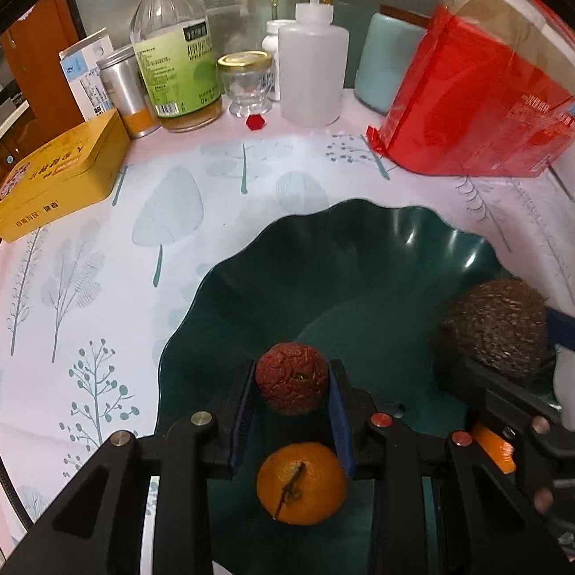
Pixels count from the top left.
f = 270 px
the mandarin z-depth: 8.9 centimetres
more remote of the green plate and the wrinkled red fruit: the green plate
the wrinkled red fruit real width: 3.0 centimetres
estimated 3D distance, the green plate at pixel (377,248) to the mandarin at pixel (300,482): 12.9 centimetres
